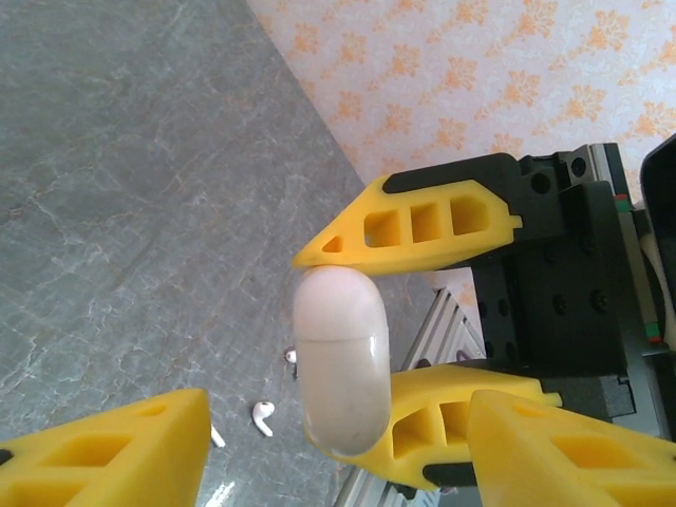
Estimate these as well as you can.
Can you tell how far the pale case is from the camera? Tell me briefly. The depth is 8.9 cm.
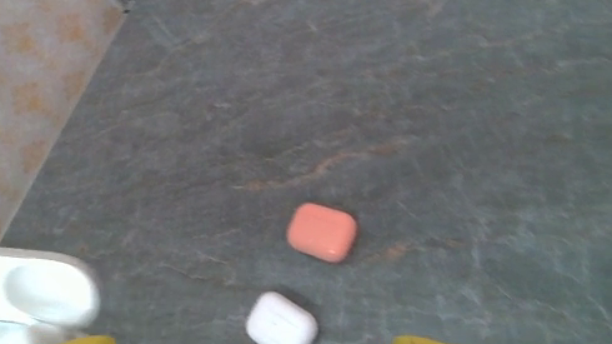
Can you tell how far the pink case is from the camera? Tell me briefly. The depth is 42.1 cm.
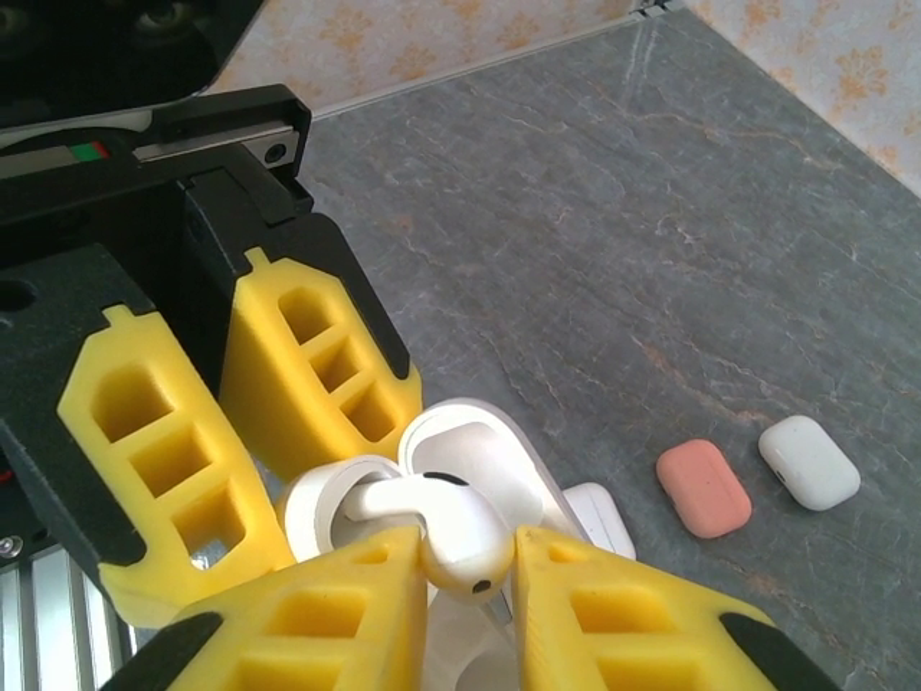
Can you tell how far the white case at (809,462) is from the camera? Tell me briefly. The depth is 36.0 cm.
